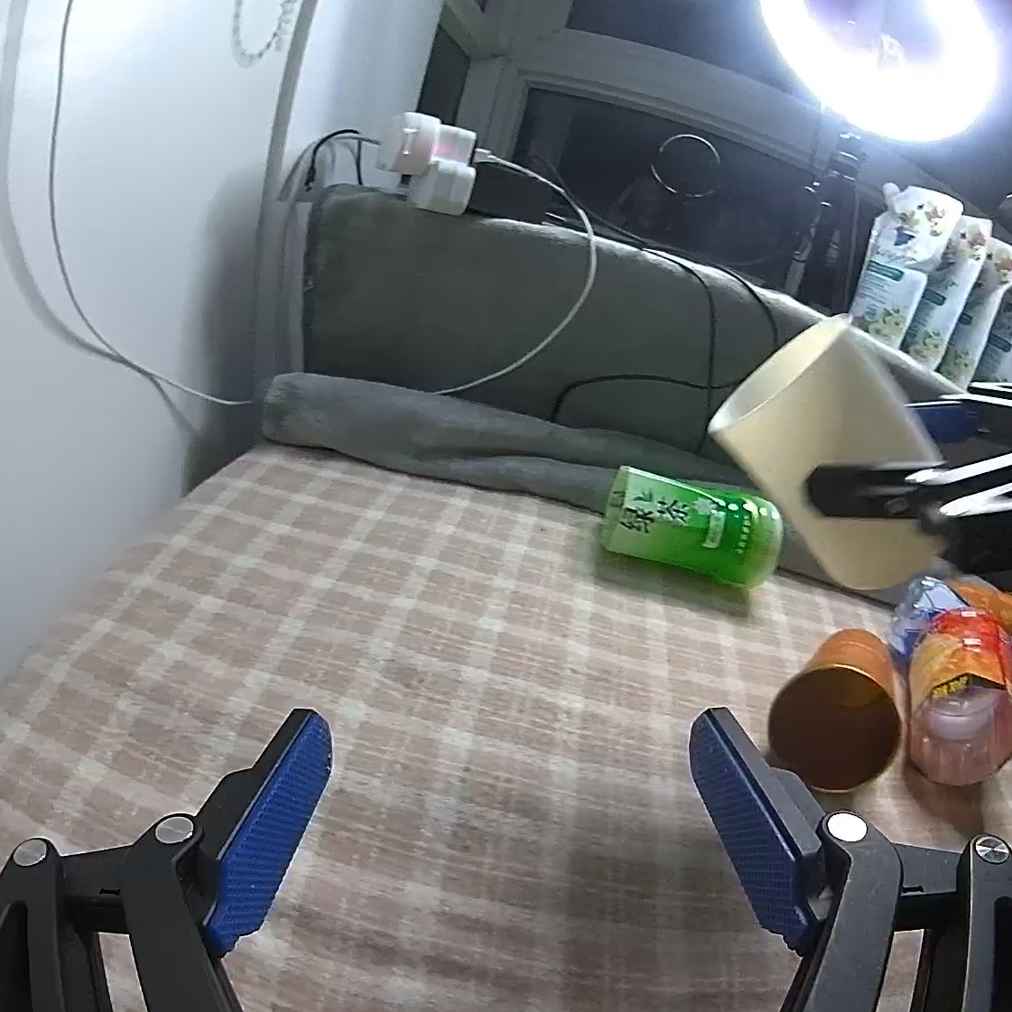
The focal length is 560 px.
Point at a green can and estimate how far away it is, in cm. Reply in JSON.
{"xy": [726, 534], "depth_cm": 33.8}
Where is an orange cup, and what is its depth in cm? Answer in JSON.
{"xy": [836, 722], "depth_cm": 25.6}
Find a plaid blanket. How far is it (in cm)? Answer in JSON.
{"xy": [510, 905], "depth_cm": 17.4}
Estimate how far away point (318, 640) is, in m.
0.259
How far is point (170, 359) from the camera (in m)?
0.328
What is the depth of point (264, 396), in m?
0.380
